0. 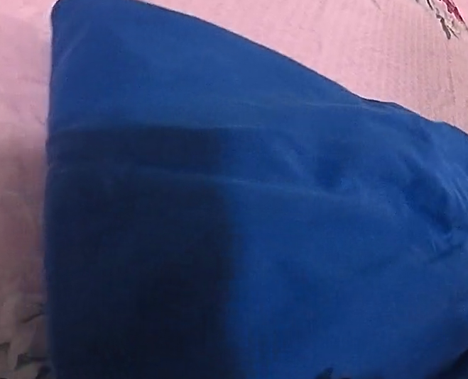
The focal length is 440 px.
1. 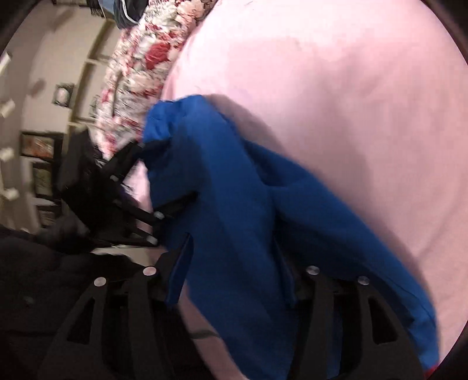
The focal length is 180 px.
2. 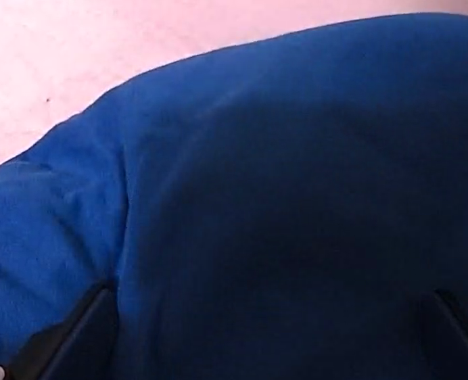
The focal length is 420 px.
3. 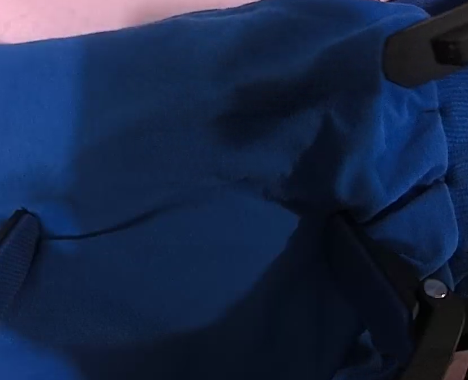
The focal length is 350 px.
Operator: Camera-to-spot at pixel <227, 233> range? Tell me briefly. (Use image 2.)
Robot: The spot at pixel <227, 233> sits about 103 mm away.
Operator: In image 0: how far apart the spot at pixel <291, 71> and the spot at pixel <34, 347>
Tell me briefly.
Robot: Looks like 146 mm.
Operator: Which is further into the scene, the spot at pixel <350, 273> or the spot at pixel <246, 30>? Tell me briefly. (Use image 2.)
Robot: My answer is the spot at pixel <246, 30>.
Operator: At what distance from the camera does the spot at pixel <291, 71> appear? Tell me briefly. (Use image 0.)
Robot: Roughly 173 mm.
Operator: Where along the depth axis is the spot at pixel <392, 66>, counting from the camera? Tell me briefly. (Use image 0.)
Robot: I'd estimate 340 mm.
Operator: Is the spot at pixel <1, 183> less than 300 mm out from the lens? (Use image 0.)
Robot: Yes.
